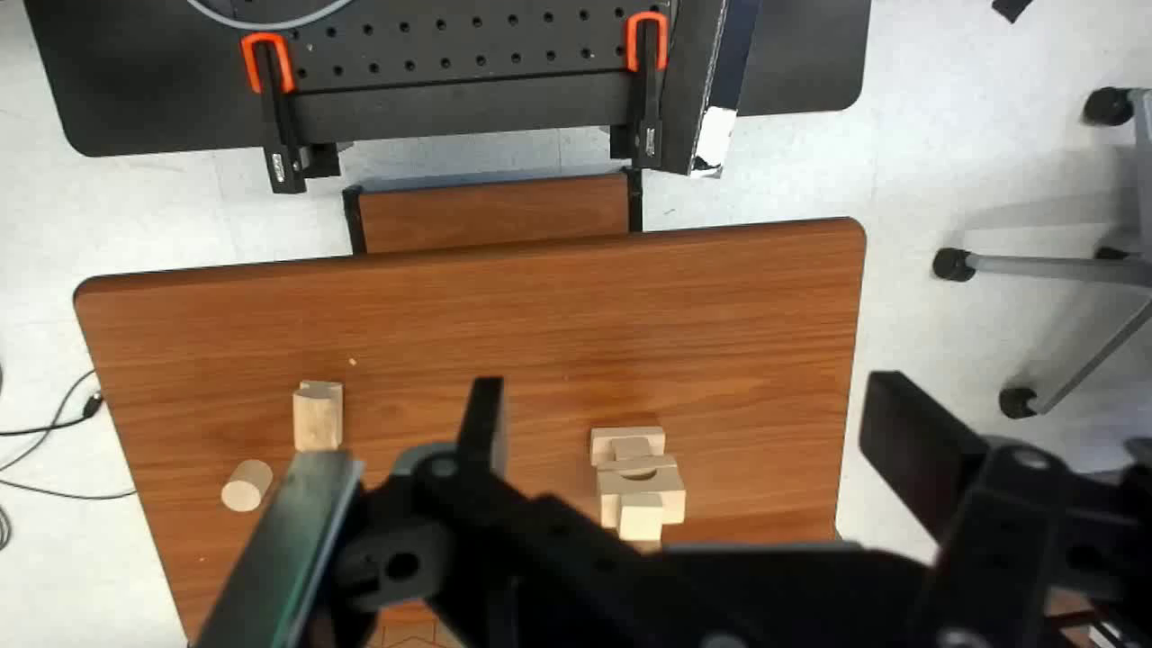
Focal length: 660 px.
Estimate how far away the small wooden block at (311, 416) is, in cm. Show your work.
Actual size ≈ 3.6 cm
Endpoints: (293, 416), (342, 416)
Size in the image = 342 - 293 = 49 px
Distance from the camera = focal length · actual size / size in the image = 660 · 3.6 / 49 = 48.5 cm
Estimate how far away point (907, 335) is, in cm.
140.0
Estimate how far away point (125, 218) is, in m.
1.17
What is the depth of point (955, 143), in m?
1.26
